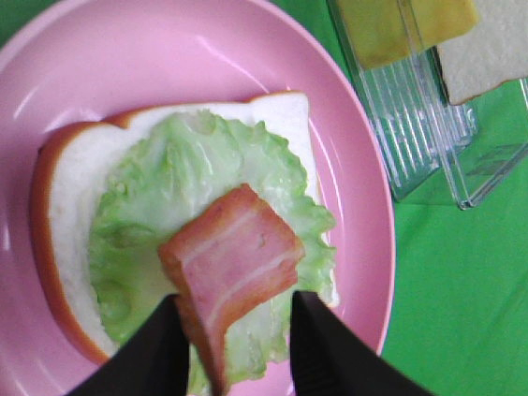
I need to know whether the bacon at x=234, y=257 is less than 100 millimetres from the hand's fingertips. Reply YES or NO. YES
